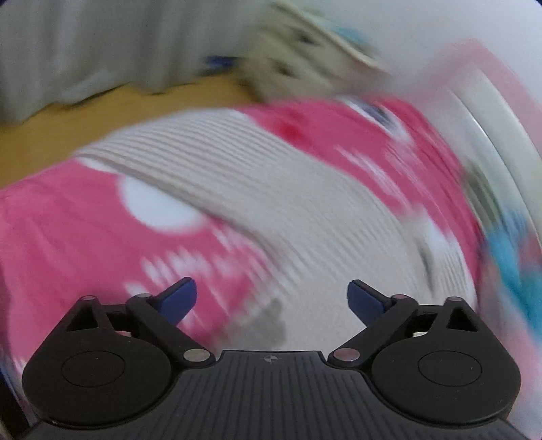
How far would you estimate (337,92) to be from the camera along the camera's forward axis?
0.87 m

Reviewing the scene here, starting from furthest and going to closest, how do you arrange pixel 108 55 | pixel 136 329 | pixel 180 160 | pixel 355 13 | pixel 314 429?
pixel 355 13, pixel 108 55, pixel 180 160, pixel 136 329, pixel 314 429

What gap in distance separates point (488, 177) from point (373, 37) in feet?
2.88

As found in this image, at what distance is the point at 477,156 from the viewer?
2.705 feet

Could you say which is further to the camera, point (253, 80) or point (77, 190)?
point (253, 80)

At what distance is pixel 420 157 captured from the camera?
63.7 centimetres

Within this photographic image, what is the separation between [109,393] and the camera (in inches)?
1.50

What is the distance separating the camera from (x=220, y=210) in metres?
0.25

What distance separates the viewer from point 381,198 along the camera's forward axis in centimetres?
40.6

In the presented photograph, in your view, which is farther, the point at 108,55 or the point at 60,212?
the point at 108,55

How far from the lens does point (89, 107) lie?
72.9 cm

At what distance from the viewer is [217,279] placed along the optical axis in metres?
0.22

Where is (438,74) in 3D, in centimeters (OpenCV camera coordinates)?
(73.9, -66.5, 81.6)

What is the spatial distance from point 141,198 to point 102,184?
0.147 ft

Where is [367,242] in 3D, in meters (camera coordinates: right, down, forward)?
(0.126, 0.029, 0.325)

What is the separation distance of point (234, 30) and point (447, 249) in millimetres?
1267

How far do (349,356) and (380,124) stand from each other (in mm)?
640

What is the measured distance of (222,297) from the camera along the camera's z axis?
20.9 centimetres

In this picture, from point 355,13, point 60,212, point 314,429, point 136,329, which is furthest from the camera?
point 355,13

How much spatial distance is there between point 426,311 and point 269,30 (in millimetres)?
1223

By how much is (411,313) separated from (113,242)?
0.22 metres

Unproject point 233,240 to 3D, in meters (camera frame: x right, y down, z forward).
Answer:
(-0.040, 0.018, 0.242)

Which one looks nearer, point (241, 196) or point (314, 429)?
point (314, 429)
